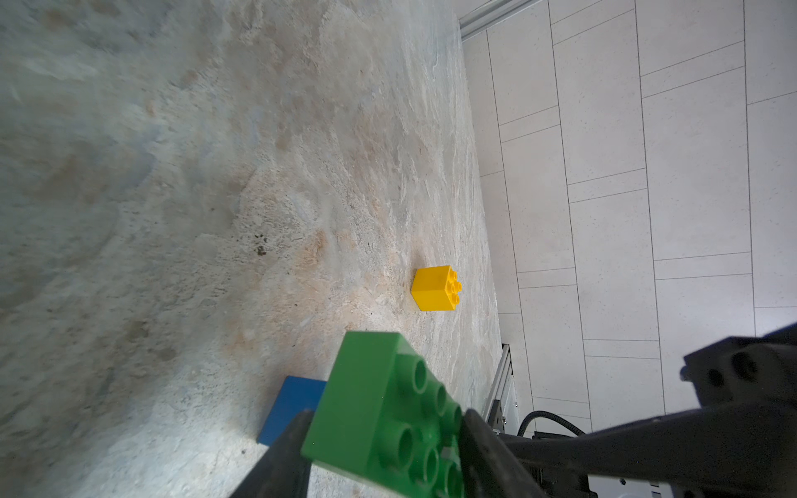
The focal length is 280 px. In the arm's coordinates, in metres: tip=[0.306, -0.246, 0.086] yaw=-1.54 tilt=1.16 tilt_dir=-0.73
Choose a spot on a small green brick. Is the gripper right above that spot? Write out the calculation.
Small green brick: pixel (369, 407)
Spot straight below the gripper: (386, 419)
Error right in the image ≈ -0.028 m
Error up in the image ≈ 0.009 m
Image right, in the arm's axes = (cos(yaw), sin(yaw)) = (cos(-1.54), sin(-1.54)) = (0.031, -1.000)
Image up, in the arm's axes = (-sin(yaw), cos(yaw)) = (1.000, 0.031)
Move = error right * image right + error up * image up = -0.028 * (0.031, -1.000) + 0.009 * (1.000, 0.031) = (0.008, 0.028) m
New position = tip + move = (0.306, -0.246) + (0.008, 0.028) = (0.314, -0.218) m
Distance to move = sqrt(0.008^2 + 0.028^2) = 0.029 m
Lined up (within 0.02 m)? 0.029 >= 0.02, so no
